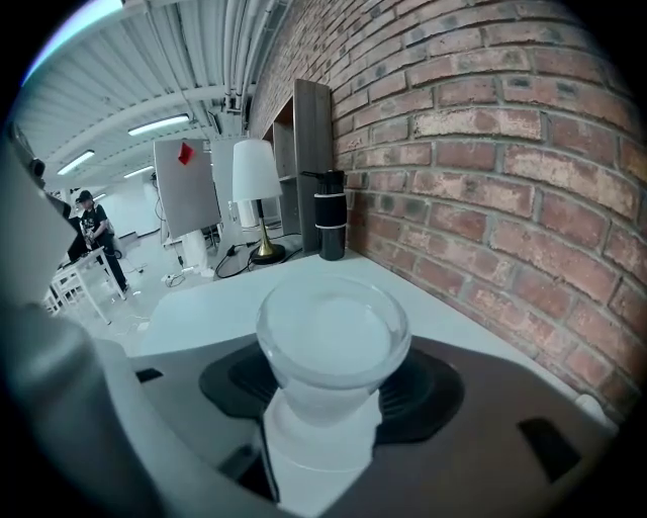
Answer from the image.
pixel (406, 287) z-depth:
328 mm
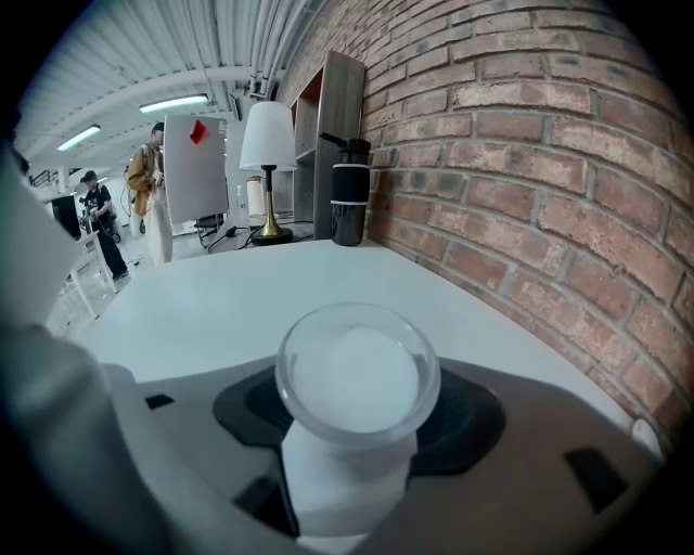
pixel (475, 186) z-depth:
210 mm
